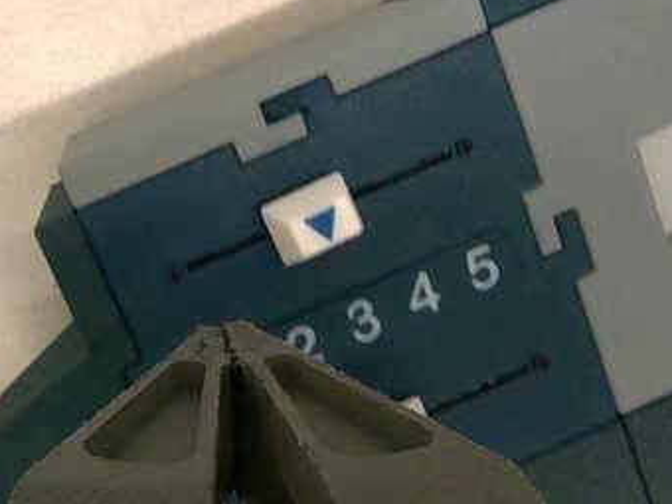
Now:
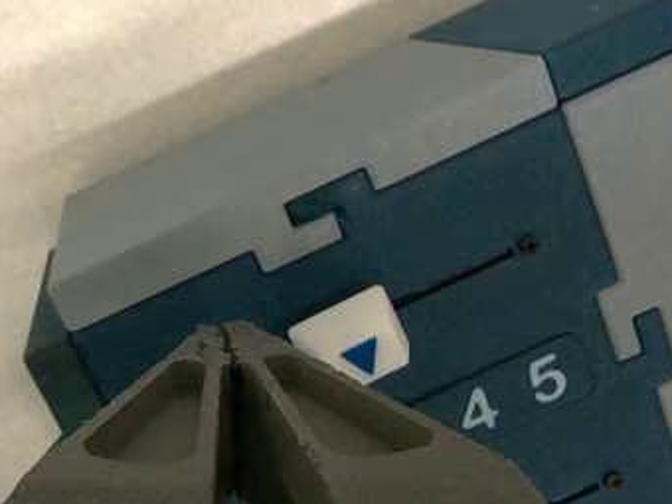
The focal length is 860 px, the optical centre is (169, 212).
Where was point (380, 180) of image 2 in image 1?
[340, 86]
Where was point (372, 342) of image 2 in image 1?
[330, 213]
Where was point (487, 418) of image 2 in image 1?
[431, 301]
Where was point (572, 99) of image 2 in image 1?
[499, 25]
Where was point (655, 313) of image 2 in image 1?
[572, 214]
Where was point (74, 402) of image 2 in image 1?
[76, 268]
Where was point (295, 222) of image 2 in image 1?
[268, 119]
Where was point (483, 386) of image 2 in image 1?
[426, 270]
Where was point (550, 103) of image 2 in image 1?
[481, 28]
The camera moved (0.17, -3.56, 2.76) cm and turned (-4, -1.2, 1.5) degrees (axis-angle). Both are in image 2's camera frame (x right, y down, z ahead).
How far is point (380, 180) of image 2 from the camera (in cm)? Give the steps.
In image 1: (340, 86)
Lens distortion: small
With the camera's turn undone = (340, 86) rotated by (4, 1.2, -1.5) degrees = (357, 18)
Disparity in y = 18 - 180 = -162 px
Pixels from centre = 18 - 212 = -194 px
Depth = (focal length * move down - pixels from centre * move ahead) / disparity = (860 * (-3.56) - (-194) * 2.76) / (-162) = (-3061.6 - (-535.44)) / (-162) = -2526.16 / (-162) = 15.6 cm
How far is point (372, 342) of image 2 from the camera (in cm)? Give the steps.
In image 1: (330, 213)
Lens distortion: small
With the camera's turn undone = (330, 213) rotated by (4, 1.2, -1.5) degrees = (348, 148)
Disparity in y = 148 - 342 = -194 px
Pixels from centre = 148 - 212 = -64 px
Depth = (focal length * move down - pixels from centre * move ahead) / disparity = (860 * (-3.56) - (-64) * 2.76) / (-194) = (-3061.6 - (-176.64)) / (-194) = -2884.96 / (-194) = 14.9 cm
